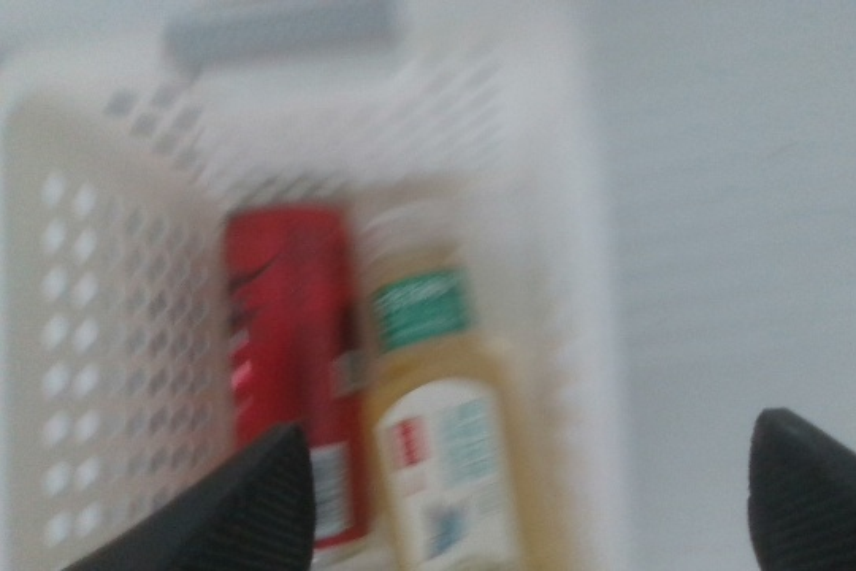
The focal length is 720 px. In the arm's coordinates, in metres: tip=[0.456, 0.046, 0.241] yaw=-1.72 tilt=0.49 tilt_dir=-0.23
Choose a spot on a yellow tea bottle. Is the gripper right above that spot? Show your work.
Yellow tea bottle: pixel (441, 429)
Going straight down, the gripper lands at: (505, 420)
Offset right in the picture ≈ -0.024 m
Offset up in the picture ≈ -0.003 m
Picture right, in the arm's axes = (cos(yaw), sin(yaw)) = (cos(-1.72), sin(-1.72)) = (-0.149, -0.989)
Picture up, in the arm's axes = (-sin(yaw), cos(yaw)) = (0.989, -0.149)
Move = offset right × picture right + offset up × picture up = -0.024 × (-0.149, -0.989) + (-0.003) × (0.989, -0.149) = (0.001, 0.024) m
Goal = tip + move = (0.456, 0.046) + (0.001, 0.024) = (0.457, 0.070) m
Distance to move = √(0.001² + 0.024²) = 0.024 m
Lined up (within 0.02 m)? 0.024 ≥ 0.02, so no
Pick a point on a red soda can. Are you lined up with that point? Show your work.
Red soda can: pixel (290, 365)
Going straight down, the gripper lands at: (505, 420)
Offset right in the picture ≈ -0.081 m
Offset up in the picture ≈ 0.022 m
Picture right, in the arm's axes = (cos(yaw), sin(yaw)) = (cos(-1.72), sin(-1.72)) = (-0.149, -0.989)
Picture up, in the arm's axes = (-sin(yaw), cos(yaw)) = (0.989, -0.149)
Move = offset right × picture right + offset up × picture up = -0.081 × (-0.149, -0.989) + 0.022 × (0.989, -0.149) = (0.034, 0.077) m
Goal = tip + move = (0.456, 0.046) + (0.034, 0.077) = (0.490, 0.123) m
Distance to move = √(0.034² + 0.077²) = 0.084 m
Lined up (within 0.02 m)? 0.084 ≥ 0.02, so no
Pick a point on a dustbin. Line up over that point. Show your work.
Dustbin: pixel (94, 318)
Going straight down, the gripper lands at: (505, 420)
Offset right in the picture ≈ -0.144 m
Offset up in the picture ≈ 0.041 m
Picture right, in the arm's axes = (cos(yaw), sin(yaw)) = (cos(-1.72), sin(-1.72)) = (-0.149, -0.989)
Picture up, in the arm's axes = (-sin(yaw), cos(yaw)) = (0.989, -0.149)
Move = offset right × picture right + offset up × picture up = -0.144 × (-0.149, -0.989) + 0.041 × (0.989, -0.149) = (0.062, 0.136) m
Goal = tip + move = (0.456, 0.046) + (0.062, 0.136) = (0.518, 0.182) m
Distance to move = √(0.062² + 0.136²) = 0.149 m
Already lined up (within 0.02 m)? 0.149 ≥ 0.02, so no
